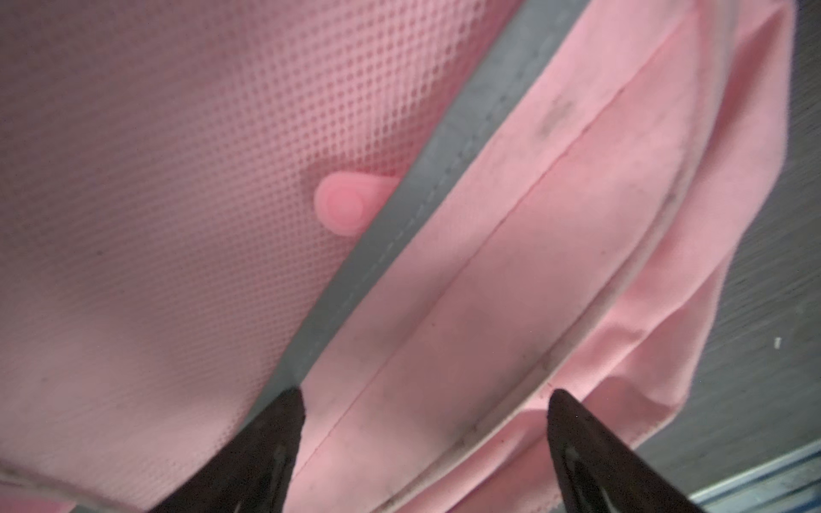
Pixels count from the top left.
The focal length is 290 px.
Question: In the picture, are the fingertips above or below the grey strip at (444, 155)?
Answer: below

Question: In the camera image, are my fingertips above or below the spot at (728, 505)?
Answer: above

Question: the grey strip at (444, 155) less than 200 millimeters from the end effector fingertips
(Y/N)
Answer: Y

